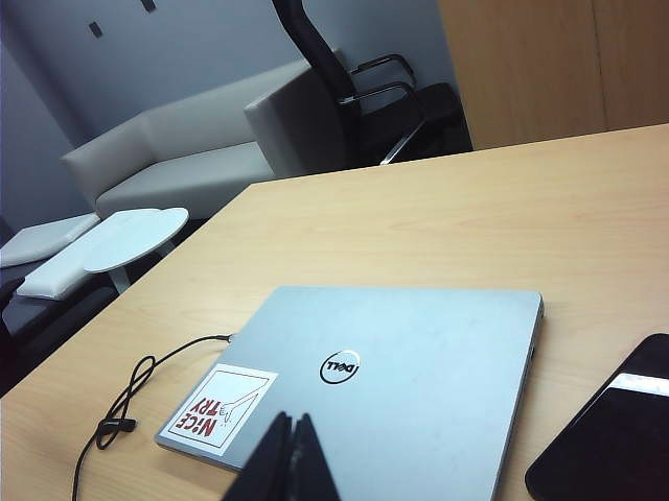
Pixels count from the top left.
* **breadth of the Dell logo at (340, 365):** 4.0cm
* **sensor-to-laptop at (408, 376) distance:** 40.5cm
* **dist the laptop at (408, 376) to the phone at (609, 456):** 15.5cm
